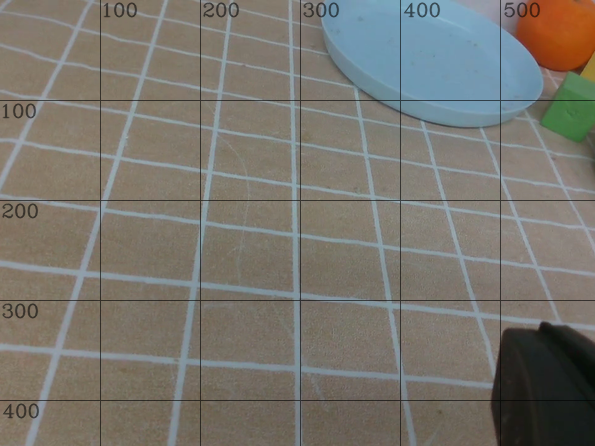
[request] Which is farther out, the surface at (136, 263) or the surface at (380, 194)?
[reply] surface at (380, 194)
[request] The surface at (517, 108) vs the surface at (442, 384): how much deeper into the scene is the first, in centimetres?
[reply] 17.0
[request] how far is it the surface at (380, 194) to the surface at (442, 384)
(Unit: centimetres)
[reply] 12.4
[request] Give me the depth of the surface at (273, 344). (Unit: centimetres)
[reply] 24.6
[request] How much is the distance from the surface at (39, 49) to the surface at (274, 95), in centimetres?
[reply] 14.7
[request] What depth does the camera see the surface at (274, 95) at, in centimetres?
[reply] 38.1
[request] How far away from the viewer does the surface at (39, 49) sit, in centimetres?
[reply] 35.7
